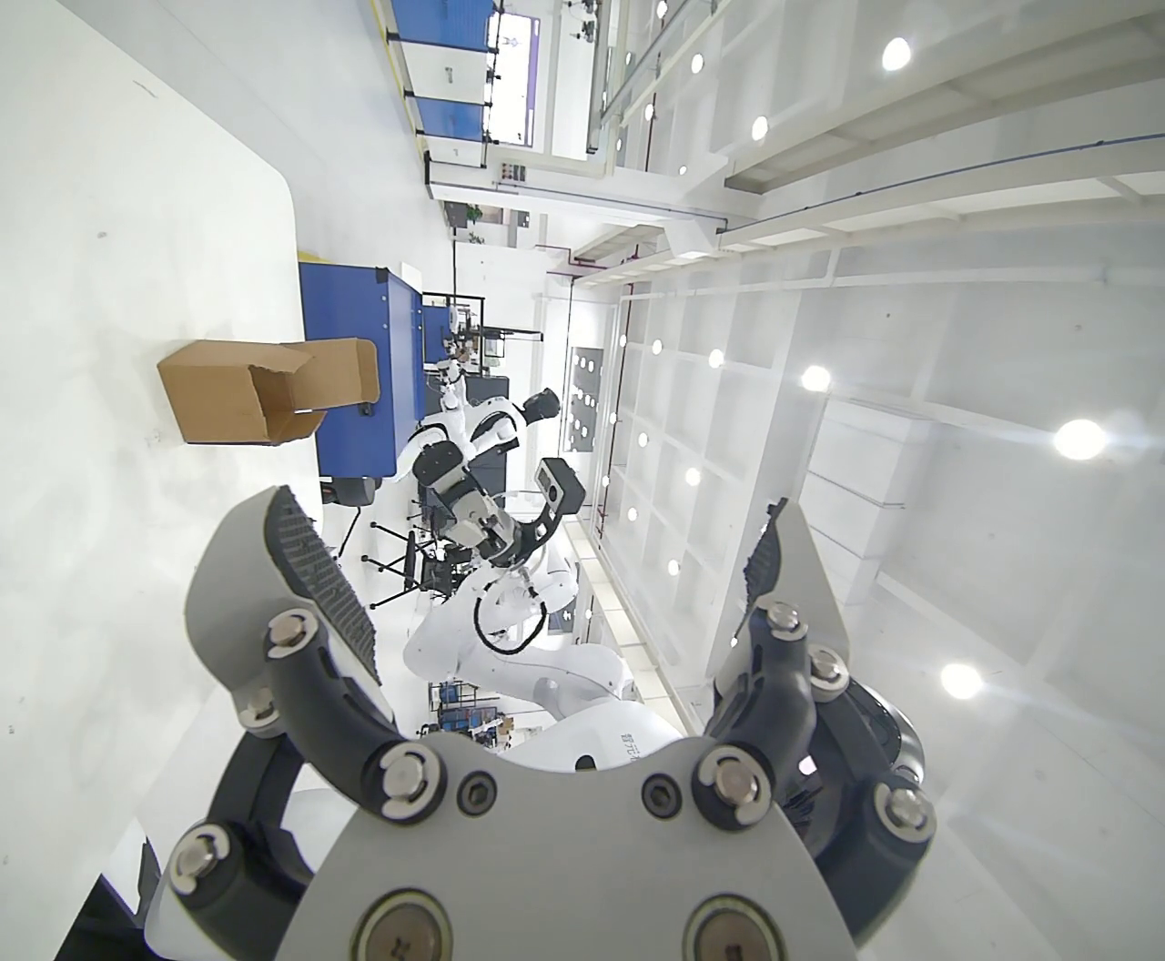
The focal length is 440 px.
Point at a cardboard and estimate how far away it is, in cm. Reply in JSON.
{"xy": [232, 391], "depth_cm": 40.2}
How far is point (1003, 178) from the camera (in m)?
2.21
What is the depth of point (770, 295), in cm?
462.3
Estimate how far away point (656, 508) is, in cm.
679.4
